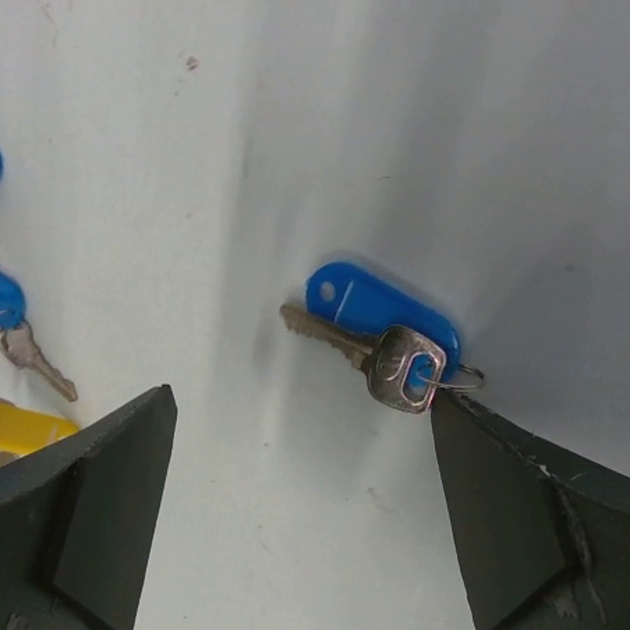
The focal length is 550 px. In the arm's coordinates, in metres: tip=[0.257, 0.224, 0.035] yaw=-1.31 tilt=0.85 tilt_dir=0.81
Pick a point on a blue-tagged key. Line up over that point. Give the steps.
Blue-tagged key: pixel (385, 335)
Spot straight below the gripper: (341, 379)
Offset right in the picture ≈ 0.017 m
Offset up in the picture ≈ 0.016 m
Picture right, in the arm's axes = (cos(yaw), sin(yaw)) = (cos(-1.31), sin(-1.31)) = (0.258, -0.966)
Picture up, in the arm's axes = (-sin(yaw), cos(yaw)) = (0.966, 0.258)
Move = offset right · picture right + offset up · picture up = 0.017 · (0.258, -0.966) + 0.016 · (0.966, 0.258) = (0.020, -0.012) m
New position = tip + move = (0.257, 0.224) + (0.020, -0.012) = (0.277, 0.212) m
Distance to move = √(0.020² + (-0.012)²) = 0.023 m
Lined up to begin with (within 0.02 m)? 0.023 ≥ 0.02, so no
